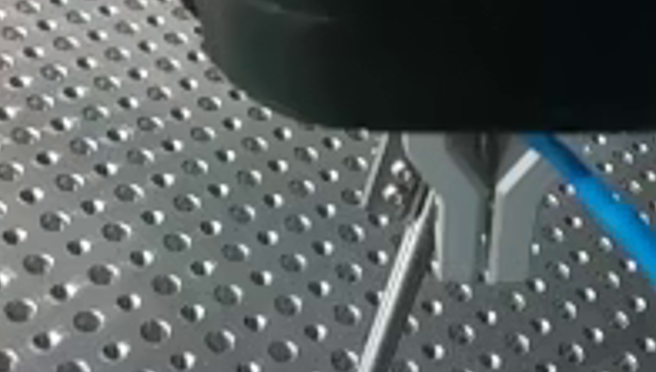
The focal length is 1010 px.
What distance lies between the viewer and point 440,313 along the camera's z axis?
349 millimetres

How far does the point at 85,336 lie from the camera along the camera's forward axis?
1.029 feet

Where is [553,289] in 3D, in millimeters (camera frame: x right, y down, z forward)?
(83, 38, 368)

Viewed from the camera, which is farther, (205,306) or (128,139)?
(128,139)

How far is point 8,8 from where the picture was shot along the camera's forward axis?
0.431 m

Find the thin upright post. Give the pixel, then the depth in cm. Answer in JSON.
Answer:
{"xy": [379, 336], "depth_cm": 25.2}

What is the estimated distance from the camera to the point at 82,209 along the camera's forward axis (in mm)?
353

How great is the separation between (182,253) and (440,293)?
0.090 metres

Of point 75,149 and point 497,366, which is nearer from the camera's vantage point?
point 497,366

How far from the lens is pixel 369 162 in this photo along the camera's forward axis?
0.403 meters

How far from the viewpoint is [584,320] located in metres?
0.360

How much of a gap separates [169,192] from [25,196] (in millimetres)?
48

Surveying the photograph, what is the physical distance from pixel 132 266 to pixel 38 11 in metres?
0.148

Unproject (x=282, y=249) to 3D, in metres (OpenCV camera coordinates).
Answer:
(-0.016, 0.022, 0.357)

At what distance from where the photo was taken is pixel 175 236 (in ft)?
1.159

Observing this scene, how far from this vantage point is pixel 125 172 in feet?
1.218

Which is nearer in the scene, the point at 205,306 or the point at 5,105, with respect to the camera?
the point at 205,306
